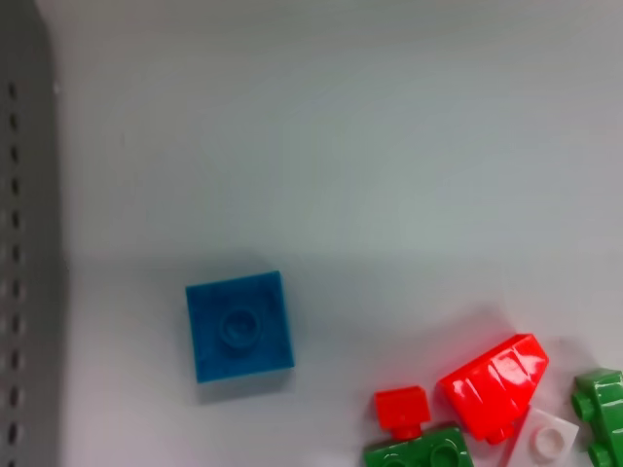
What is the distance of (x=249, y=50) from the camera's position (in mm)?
221

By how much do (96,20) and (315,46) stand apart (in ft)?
0.28

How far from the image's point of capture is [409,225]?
205 millimetres

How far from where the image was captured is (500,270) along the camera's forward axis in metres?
0.20

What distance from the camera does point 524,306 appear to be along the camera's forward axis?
0.647 feet

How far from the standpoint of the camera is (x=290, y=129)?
215 mm

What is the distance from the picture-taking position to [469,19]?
216mm

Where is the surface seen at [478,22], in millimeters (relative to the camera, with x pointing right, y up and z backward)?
(62, 77, -215)

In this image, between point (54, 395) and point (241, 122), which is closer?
point (54, 395)

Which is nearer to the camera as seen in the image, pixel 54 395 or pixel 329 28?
pixel 54 395

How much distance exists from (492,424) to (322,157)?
0.340ft

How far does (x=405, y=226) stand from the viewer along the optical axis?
0.20 m

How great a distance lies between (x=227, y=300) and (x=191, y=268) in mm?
22

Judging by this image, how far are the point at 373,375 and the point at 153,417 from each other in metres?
0.07

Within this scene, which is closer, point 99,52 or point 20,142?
point 20,142

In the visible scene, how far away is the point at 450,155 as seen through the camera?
208mm

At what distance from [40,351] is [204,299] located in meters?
0.05

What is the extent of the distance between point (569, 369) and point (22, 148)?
186mm

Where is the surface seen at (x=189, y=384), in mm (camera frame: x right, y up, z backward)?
(-39, -50, -202)

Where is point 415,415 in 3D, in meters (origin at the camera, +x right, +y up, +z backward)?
(0.034, -0.055, -0.182)

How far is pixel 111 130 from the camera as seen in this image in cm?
22.0
